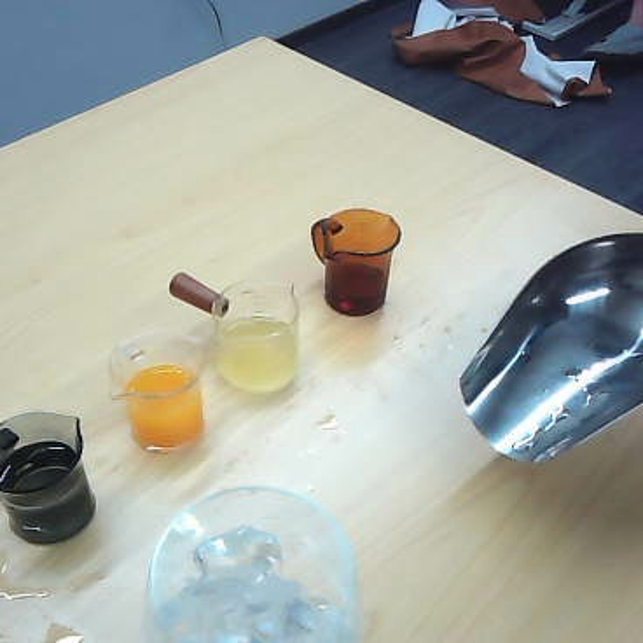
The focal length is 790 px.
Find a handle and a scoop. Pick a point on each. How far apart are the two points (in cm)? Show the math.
Handle: at (184, 287), depth ≈ 57.6 cm
Scoop: at (622, 315), depth ≈ 48.6 cm
Gap in the image plane ≈ 28.2 cm
Depth gap = 57.6 - 48.6 = 9.0 cm
Distance = √(gap in the image plane² + depth gap²) = √(28.2² + 9.0²) = 29.6 cm
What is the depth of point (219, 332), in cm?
55.4
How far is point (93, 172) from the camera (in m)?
0.748
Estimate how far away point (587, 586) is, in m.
0.473
